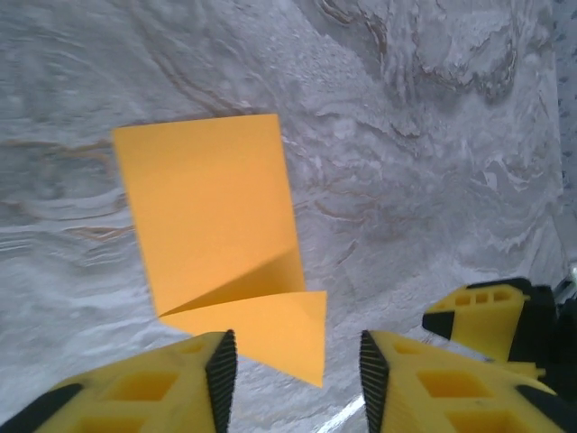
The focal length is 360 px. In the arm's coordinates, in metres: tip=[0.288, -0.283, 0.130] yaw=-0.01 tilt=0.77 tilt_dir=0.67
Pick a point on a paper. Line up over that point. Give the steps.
Paper: at (207, 180)
Where the gripper would land: (164, 285)
Error right in the picture ≈ 0.023 m
Error up in the picture ≈ 0.057 m
Picture right, in the arm's axes = (cos(yaw), sin(yaw)) = (cos(-0.01), sin(-0.01)) = (1.000, -0.010)
Picture up, in the arm's axes = (-sin(yaw), cos(yaw)) = (0.010, 1.000)
Move = error right * picture right + error up * picture up = 0.023 * (1.000, -0.010) + 0.057 * (0.010, 1.000) = (0.024, 0.057) m
Goal = tip + move = (0.288, -0.283) + (0.024, 0.057) = (0.312, -0.226) m
Length of the move = sqrt(0.024^2 + 0.057^2) = 0.062 m
Lined up before the move (within 0.02 m)? 0.062 >= 0.02, so no
